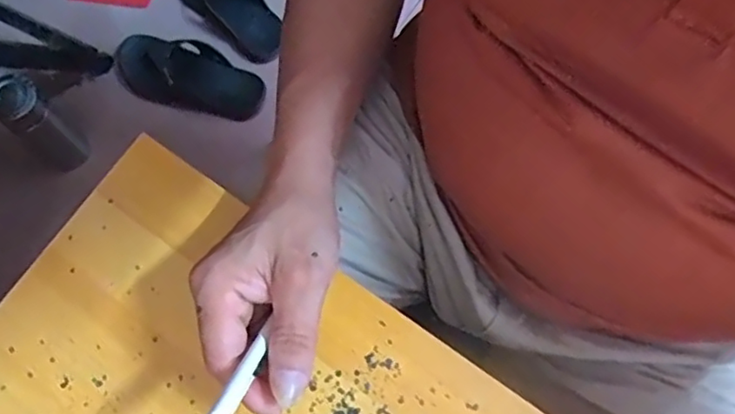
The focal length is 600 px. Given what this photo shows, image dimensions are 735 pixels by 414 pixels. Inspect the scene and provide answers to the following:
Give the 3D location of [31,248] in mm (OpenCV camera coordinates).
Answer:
(-521, 64, 885)

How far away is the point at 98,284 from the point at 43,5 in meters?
0.786

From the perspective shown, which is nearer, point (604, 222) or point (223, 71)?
point (604, 222)

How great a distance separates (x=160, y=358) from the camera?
36.2 cm

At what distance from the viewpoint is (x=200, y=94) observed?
919 millimetres

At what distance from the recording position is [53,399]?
1.147 ft

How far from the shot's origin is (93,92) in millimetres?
935

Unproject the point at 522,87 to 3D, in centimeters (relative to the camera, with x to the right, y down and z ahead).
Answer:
(8.0, -6.3, 33.1)

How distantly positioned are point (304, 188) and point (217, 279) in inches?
2.73

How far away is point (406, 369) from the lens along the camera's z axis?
374mm

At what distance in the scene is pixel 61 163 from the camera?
89.7cm

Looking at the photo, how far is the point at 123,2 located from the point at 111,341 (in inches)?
31.83

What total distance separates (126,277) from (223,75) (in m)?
0.623

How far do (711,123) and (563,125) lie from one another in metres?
0.067

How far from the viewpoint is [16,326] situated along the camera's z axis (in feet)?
1.173

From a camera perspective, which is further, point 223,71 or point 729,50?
point 223,71

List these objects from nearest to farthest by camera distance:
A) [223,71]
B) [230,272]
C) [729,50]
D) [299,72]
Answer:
[729,50] → [230,272] → [299,72] → [223,71]

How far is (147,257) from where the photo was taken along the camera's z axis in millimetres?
378

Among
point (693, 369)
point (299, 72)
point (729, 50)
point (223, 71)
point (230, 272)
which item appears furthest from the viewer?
point (223, 71)

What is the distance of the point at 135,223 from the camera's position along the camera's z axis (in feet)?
1.257

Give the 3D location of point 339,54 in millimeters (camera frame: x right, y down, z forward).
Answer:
(-19, -98, 388)

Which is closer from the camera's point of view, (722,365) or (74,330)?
(74,330)

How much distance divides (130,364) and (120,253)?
0.233ft
